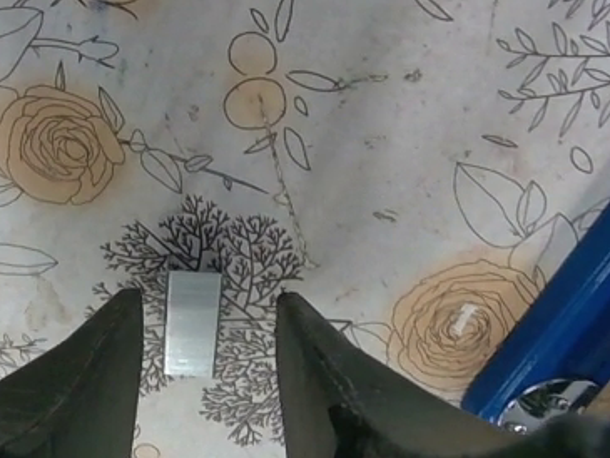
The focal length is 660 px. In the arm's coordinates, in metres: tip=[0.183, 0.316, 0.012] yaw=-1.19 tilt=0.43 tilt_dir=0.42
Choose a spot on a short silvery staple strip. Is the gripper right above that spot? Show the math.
Short silvery staple strip: pixel (193, 323)
Going straight down, the gripper lands at: (208, 299)
Error right in the picture ~ -0.004 m
Error up in the picture ~ -0.007 m
Picture right, in the arm's axes = (cos(yaw), sin(yaw)) = (cos(-1.19), sin(-1.19)) = (0.372, -0.928)
Picture up, in the arm's axes = (-sin(yaw), cos(yaw)) = (0.928, 0.372)
Move = error right * picture right + error up * picture up = -0.004 * (0.372, -0.928) + (-0.007) * (0.928, 0.372) = (-0.008, 0.001) m
Target = tip + move = (0.183, 0.316) + (-0.008, 0.001) = (0.175, 0.317) m
Length of the move = sqrt((-0.008)**2 + 0.001**2) = 0.008 m
Lined up (within 0.02 m)? 0.008 < 0.02, so yes
